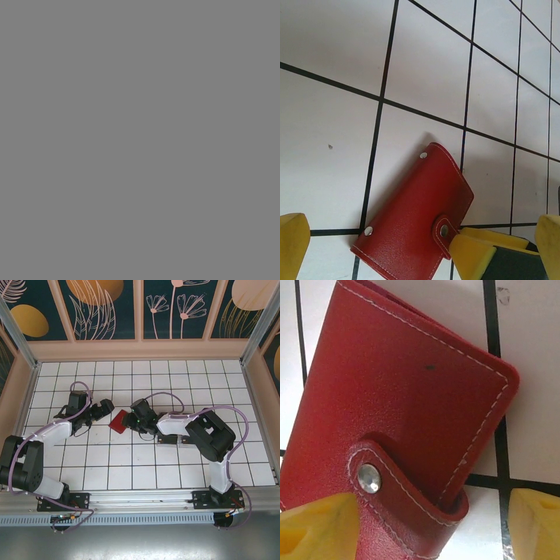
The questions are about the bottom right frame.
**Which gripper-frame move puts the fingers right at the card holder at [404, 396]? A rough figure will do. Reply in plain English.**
The fingertips will meet the card holder at [404, 396] after a gripper-frame move of 0.01 m to the left, 0.03 m up and 0.02 m forward.

